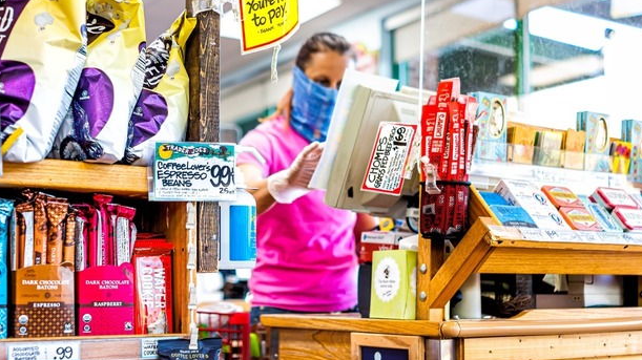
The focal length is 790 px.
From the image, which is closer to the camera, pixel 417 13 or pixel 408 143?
pixel 408 143

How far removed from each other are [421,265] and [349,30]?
219 inches

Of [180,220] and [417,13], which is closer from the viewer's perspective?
[180,220]

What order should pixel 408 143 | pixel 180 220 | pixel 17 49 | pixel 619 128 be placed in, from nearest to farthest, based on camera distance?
pixel 17 49
pixel 180 220
pixel 408 143
pixel 619 128

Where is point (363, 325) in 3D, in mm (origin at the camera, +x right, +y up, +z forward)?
(111, -386, 2098)

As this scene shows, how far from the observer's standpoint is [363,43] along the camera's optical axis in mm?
7485

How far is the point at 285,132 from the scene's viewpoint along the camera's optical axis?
3351 millimetres

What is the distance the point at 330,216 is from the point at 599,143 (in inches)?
43.1

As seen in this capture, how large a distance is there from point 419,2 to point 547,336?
16.0 feet

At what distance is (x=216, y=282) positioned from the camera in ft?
23.3

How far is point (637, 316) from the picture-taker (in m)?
2.30

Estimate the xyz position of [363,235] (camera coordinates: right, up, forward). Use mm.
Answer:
(134, -178, 2539)

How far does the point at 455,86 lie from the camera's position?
202cm

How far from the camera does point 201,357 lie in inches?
62.5

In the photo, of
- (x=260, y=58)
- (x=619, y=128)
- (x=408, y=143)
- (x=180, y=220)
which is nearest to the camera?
(x=180, y=220)

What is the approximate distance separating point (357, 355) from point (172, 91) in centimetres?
86

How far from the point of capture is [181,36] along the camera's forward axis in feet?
5.81

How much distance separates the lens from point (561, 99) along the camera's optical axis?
109 inches

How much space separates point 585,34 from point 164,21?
5.02 metres

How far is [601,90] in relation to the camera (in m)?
2.90

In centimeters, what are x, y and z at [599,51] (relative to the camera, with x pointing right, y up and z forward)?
(103, 48, 295)

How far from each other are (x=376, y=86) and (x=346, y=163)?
25 cm

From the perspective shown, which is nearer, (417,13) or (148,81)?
(148,81)
